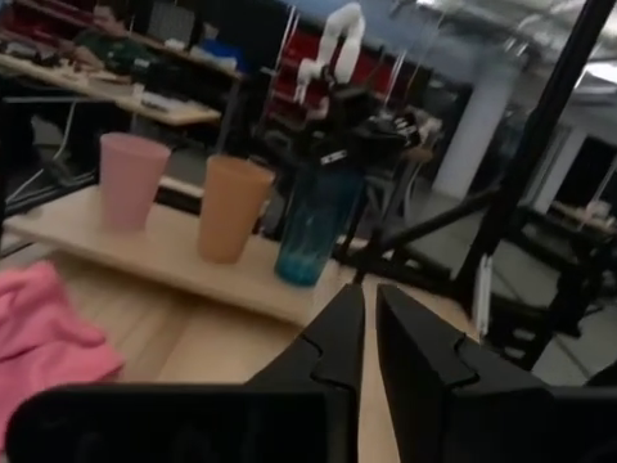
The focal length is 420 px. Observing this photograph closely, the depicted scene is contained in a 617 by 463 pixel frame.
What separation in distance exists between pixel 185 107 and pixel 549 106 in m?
1.90

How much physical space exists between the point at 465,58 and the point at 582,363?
321.9 cm

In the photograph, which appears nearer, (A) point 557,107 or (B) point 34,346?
(B) point 34,346

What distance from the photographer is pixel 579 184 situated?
4210 mm

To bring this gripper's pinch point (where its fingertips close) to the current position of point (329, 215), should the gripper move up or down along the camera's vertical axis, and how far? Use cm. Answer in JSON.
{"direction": "up", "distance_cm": 4.2}

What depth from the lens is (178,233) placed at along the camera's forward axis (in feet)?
1.96

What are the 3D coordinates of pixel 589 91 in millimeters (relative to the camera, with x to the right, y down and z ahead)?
(2960, -1473, 4166)

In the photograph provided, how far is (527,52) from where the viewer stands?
430.9cm

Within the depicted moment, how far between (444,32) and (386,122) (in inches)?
173.98

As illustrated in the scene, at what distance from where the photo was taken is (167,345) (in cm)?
44.4

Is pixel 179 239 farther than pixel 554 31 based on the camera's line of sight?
No

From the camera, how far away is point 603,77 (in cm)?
410.8

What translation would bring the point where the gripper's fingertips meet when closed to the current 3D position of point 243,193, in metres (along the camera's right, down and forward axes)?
(-0.096, -0.066, 0.405)

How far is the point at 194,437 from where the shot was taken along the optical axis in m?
0.04

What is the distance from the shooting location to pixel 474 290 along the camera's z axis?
2.624 ft

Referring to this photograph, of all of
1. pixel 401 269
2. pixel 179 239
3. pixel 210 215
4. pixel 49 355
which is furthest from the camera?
pixel 401 269

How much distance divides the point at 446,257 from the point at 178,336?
636 millimetres

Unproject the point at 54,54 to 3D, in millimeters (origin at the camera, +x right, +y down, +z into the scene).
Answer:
(-1267, -884, 2170)

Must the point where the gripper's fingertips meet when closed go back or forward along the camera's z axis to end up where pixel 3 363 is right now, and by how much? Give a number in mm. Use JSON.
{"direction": "forward", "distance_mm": 232}

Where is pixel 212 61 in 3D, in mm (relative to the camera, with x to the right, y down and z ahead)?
(-825, -1477, 3683)

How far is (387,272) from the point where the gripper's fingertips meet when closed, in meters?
0.74

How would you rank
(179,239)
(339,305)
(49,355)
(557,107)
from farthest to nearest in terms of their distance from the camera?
(557,107) → (179,239) → (49,355) → (339,305)

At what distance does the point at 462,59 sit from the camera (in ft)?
14.37

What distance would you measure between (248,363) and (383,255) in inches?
19.35

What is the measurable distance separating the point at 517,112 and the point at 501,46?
71.5 cm

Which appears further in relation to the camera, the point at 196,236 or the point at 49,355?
the point at 196,236

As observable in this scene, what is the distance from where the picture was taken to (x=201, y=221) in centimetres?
54.8
